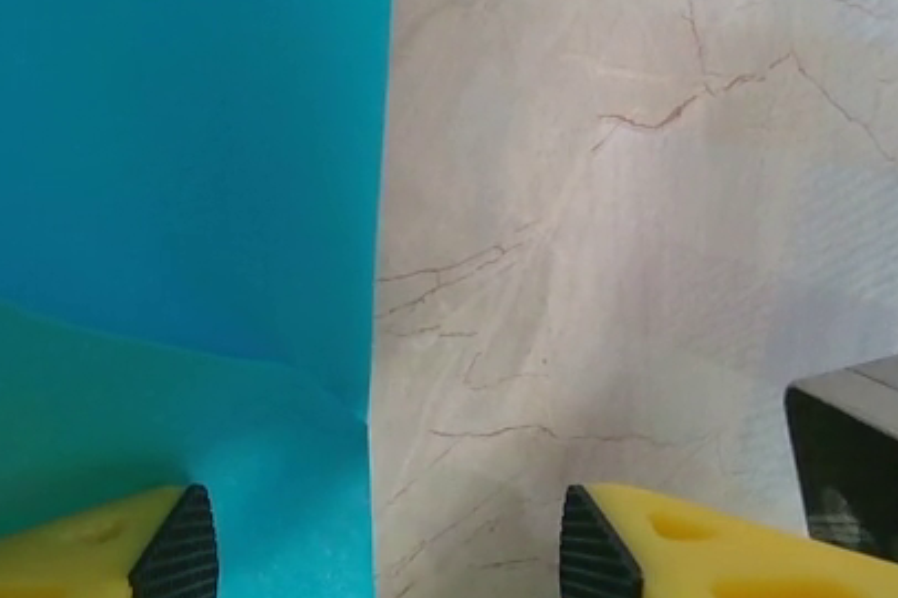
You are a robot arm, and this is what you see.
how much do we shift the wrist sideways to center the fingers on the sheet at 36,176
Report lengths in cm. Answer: 2.8 cm left to line up with the sheet at 36,176.
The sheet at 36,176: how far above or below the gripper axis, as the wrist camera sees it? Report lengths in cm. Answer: 4.3 cm up.
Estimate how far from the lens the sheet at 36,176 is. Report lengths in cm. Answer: It's 7.0 cm away.
